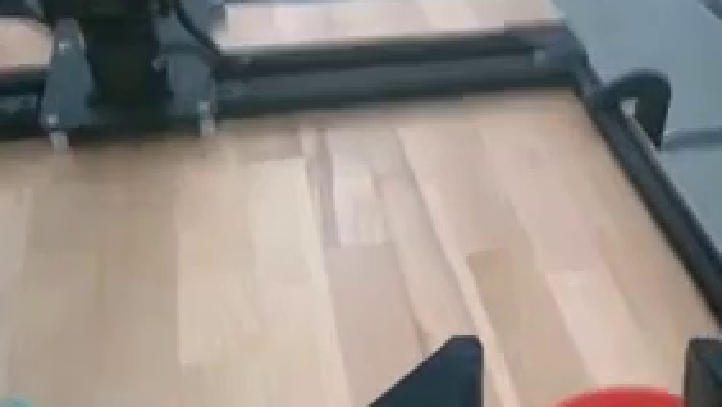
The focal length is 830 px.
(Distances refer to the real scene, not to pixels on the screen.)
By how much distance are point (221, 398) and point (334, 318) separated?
86 mm

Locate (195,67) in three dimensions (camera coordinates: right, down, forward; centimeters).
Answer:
(-13.0, -10.9, 71.7)

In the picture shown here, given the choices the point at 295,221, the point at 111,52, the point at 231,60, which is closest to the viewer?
the point at 295,221

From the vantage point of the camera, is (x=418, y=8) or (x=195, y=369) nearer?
(x=195, y=369)

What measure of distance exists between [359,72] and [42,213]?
0.28 m

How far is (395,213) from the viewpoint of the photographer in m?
0.61

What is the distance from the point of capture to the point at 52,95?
689 mm

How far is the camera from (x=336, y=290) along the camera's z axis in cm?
55.5

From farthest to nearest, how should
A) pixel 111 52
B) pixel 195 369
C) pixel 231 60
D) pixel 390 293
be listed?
pixel 231 60
pixel 111 52
pixel 390 293
pixel 195 369

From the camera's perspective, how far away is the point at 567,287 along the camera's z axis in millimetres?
549

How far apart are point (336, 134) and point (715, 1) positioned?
2.67m

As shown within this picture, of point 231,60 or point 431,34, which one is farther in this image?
point 431,34

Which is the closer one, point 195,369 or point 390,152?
point 195,369

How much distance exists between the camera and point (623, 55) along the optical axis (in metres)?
2.62

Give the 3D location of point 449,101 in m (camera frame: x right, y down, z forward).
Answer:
(0.079, -0.089, 0.728)

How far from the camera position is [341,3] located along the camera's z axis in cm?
85.6

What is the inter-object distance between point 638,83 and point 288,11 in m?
0.35

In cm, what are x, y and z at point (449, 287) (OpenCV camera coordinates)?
(6.0, 5.6, 55.3)

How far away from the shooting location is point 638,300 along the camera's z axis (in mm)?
538

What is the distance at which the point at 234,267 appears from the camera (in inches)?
22.65

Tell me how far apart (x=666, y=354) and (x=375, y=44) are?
0.40m

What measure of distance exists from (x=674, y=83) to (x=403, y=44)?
1.96 meters

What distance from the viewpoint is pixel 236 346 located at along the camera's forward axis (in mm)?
521
